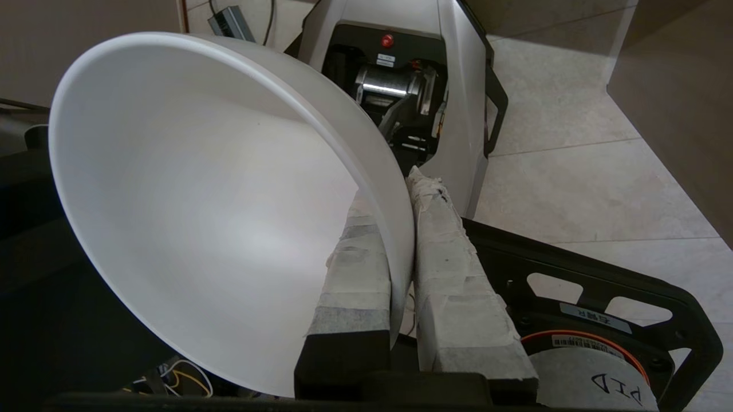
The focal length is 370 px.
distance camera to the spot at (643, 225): 1071 mm.
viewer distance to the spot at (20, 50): 820 mm.
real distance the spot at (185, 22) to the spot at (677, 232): 1644 mm.
